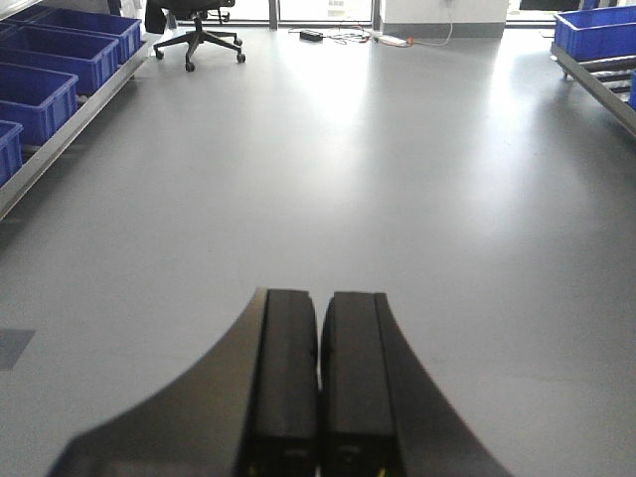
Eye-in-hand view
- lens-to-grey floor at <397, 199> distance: 1.93 m
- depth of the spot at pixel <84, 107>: 2.18 m
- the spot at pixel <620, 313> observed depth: 1.42 m
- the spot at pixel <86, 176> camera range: 2.12 m
